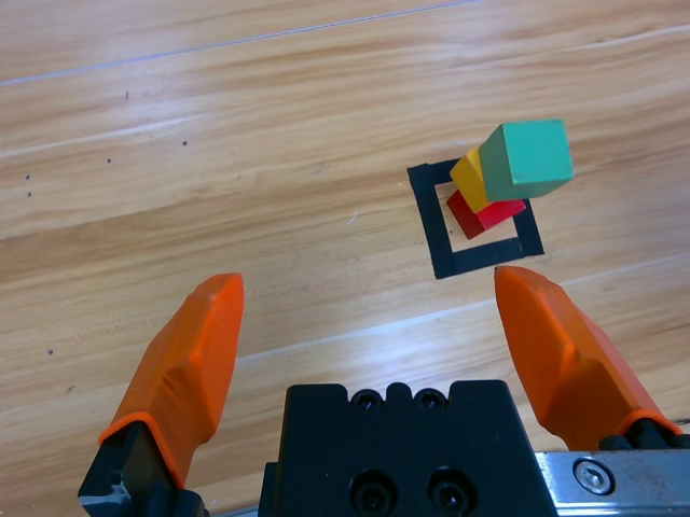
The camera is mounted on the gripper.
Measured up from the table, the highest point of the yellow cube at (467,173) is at 8.1 cm.
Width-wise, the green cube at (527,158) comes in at 5.3 cm.
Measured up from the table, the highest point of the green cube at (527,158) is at 12.0 cm.
